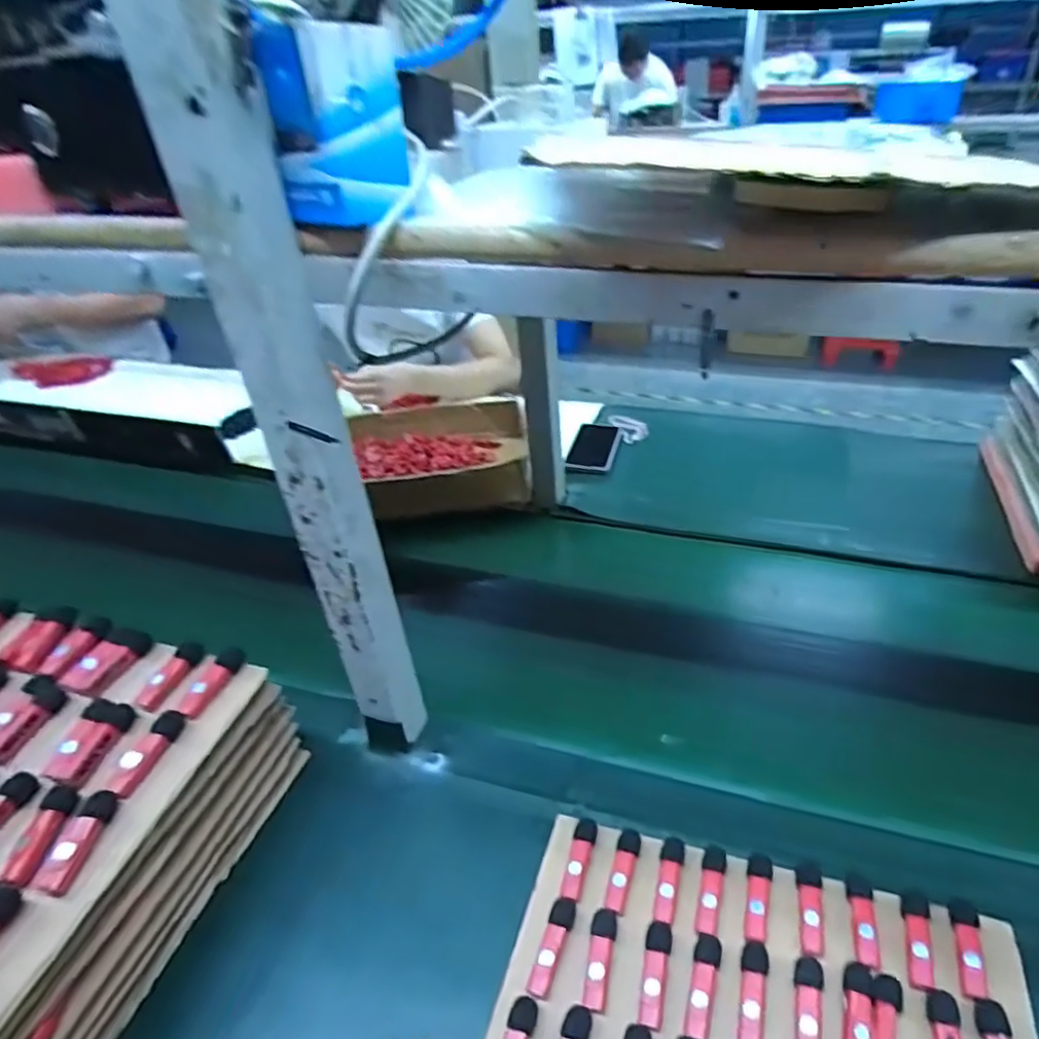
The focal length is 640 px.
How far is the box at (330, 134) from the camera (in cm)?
35.7
